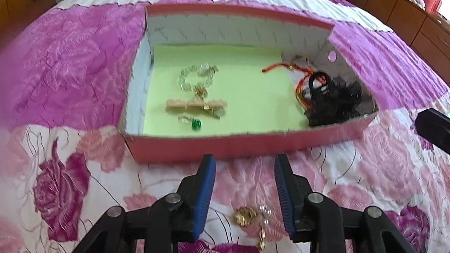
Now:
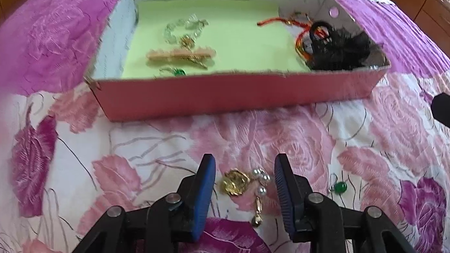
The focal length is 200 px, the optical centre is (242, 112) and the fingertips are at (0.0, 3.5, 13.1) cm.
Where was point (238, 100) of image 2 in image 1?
[248, 151]
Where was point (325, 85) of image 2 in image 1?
[320, 135]
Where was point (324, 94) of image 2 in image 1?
[319, 140]
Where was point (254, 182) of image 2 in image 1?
[259, 216]
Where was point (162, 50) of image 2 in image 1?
[180, 100]
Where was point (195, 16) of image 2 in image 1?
[207, 64]
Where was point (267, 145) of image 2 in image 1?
[270, 186]
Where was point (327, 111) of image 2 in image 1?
[321, 155]
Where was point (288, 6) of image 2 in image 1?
[290, 51]
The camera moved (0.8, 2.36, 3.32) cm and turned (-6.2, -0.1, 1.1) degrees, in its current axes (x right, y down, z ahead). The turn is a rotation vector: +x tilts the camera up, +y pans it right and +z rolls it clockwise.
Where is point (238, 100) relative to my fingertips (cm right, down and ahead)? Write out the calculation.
Same point in image 1: (248, 151)
Lens distortion: small
With the camera's turn undone = (248, 151) rotated by (6.2, 0.1, -1.1) degrees = (249, 129)
Parallax in y = 129 - 100 = 29 px
Pixels from centre = 129 - 112 = 17 px
Depth = (focal length · move down - pixels from centre · move ahead) / parallax = (200 · 2.36 - 17 · 3.32) / 29 = (472 - 56.44) / 29 = 415.56 / 29 = 14.3 cm
Right of the camera = (x - centre x) · depth / focal length = (238 - 242) · 14.3 / 200 = -0.3 cm
Down from the camera = (y - centre y) · depth / focal length = (100 - 112) · 14.3 / 200 = -0.9 cm
From the fingertips = (right, down, depth) - fingertips = (-0.3, -0.9, 14.3) - (0.0, 3.5, 13.1) = (-0.3, -4.4, 1.2) cm
Between the fingers? no
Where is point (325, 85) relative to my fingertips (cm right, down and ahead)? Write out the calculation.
Same point in image 1: (320, 135)
Lens distortion: too large to triangulate
Depth ≈ 15.2 cm
Right of the camera ≈ 6.7 cm
Down from the camera ≈ -2.2 cm
From the fingertips = (right, down, depth) - fingertips = (6.7, -2.2, 15.2) - (0.0, 3.5, 13.1) = (6.7, -5.7, 2.1) cm
Between the fingers? no
